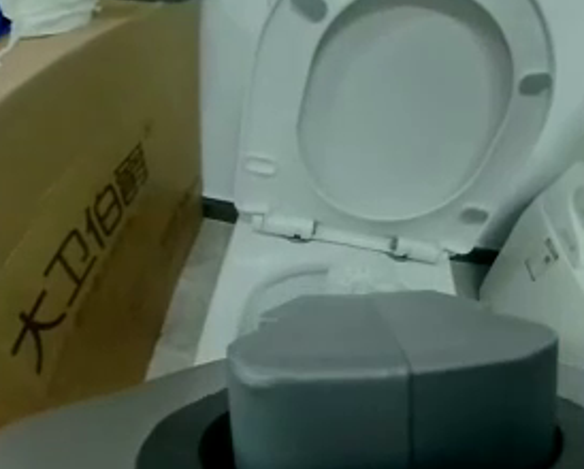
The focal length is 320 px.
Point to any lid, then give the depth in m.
<412, 90>, 0.315 m

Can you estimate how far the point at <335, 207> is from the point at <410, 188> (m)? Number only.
0.103

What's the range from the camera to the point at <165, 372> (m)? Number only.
0.713

